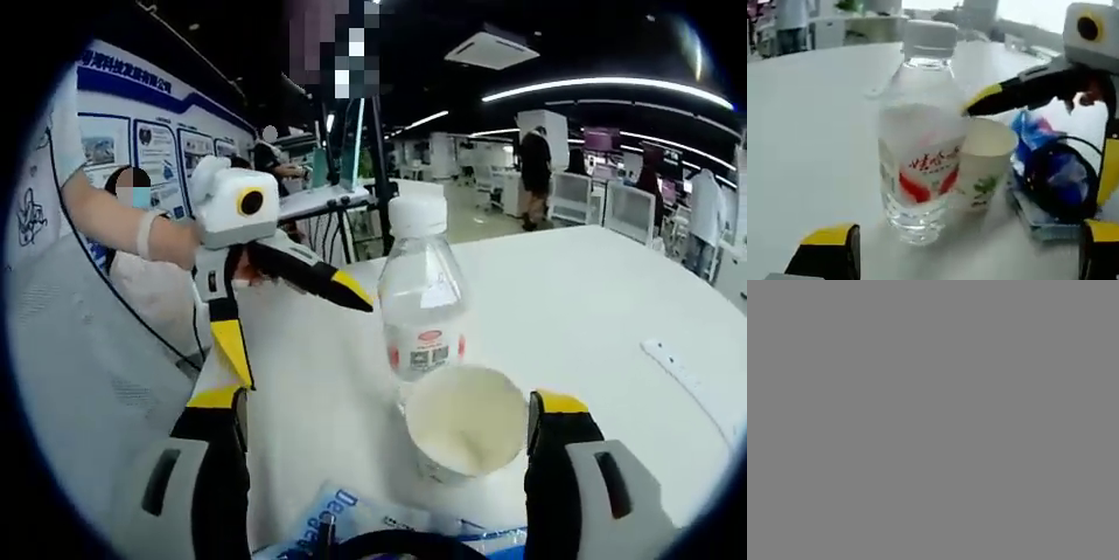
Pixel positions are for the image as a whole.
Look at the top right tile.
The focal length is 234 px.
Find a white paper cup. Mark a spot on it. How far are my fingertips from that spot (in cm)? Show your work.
Where the fingertips would meet: pixel (957, 218), depth ≈ 12.4 cm
White paper cup: pixel (983, 166), depth ≈ 18.8 cm
Ahead = object depth - fingertip depth = 18.8 - 12.4 = 6.4 cm
Right of the fingertips ≈ 1.9 cm
Down from the fingertips ≈ -1.8 cm
Total distance = sqrt(ahead^2 + right^2 + down^2) = sqrt(6.4^2 + 1.9^2 + (-1.8)^2) = 6.9 cm
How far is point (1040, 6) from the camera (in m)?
2.37
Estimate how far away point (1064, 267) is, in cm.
17.6
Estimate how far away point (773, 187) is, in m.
0.19
